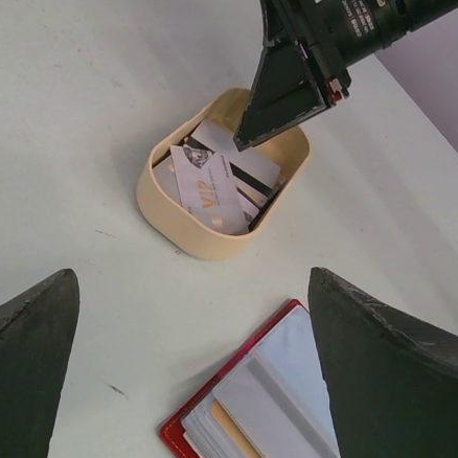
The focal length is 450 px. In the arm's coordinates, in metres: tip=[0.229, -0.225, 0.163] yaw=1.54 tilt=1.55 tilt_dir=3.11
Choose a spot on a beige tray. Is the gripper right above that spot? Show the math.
Beige tray: at (203, 243)
Spot straight below the gripper: (87, 408)
Error right in the image ≈ 0.061 m
Error up in the image ≈ 0.117 m
Image right, in the arm's axes = (cos(yaw), sin(yaw)) = (cos(1.54), sin(1.54)) = (0.031, 1.000)
Image up, in the arm's axes = (-sin(yaw), cos(yaw)) = (-1.000, 0.031)
Move = error right · image right + error up · image up = 0.061 · (0.031, 1.000) + 0.117 · (-1.000, 0.031) = (-0.115, 0.065) m
Target = tip + move = (0.229, -0.225) + (-0.115, 0.065) = (0.114, -0.160) m
Length of the move = √((-0.115)² + 0.065²) = 0.132 m
Lined up (within 0.02 m)? 0.132 ≥ 0.02, so no
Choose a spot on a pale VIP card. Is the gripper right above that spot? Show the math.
Pale VIP card: at (206, 182)
Spot straight below the gripper: (87, 408)
Error right in the image ≈ 0.064 m
Error up in the image ≈ 0.176 m
Image right, in the arm's axes = (cos(yaw), sin(yaw)) = (cos(1.54), sin(1.54)) = (0.031, 1.000)
Image up, in the arm's axes = (-sin(yaw), cos(yaw)) = (-1.000, 0.031)
Move = error right · image right + error up · image up = 0.064 · (0.031, 1.000) + 0.176 · (-1.000, 0.031) = (-0.174, 0.069) m
Target = tip + move = (0.229, -0.225) + (-0.174, 0.069) = (0.055, -0.156) m
Length of the move = √((-0.174)² + 0.069²) = 0.187 m
Lined up (within 0.02 m)? 0.187 ≥ 0.02, so no
